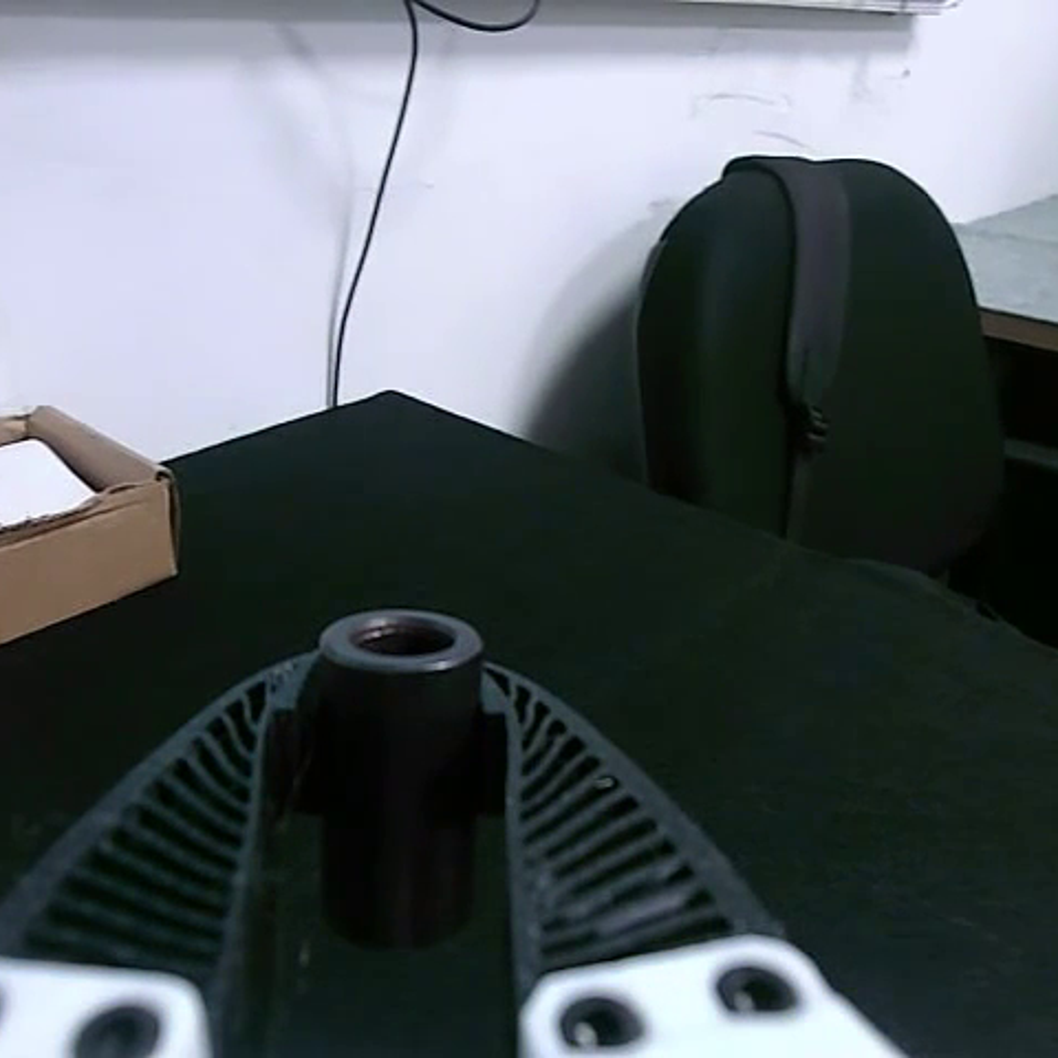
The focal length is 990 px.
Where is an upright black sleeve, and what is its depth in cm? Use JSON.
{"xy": [395, 772], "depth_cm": 12.0}
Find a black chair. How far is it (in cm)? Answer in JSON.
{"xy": [821, 351], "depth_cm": 70.8}
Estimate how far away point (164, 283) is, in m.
0.53
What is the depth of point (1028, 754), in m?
0.35
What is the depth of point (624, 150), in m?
0.73
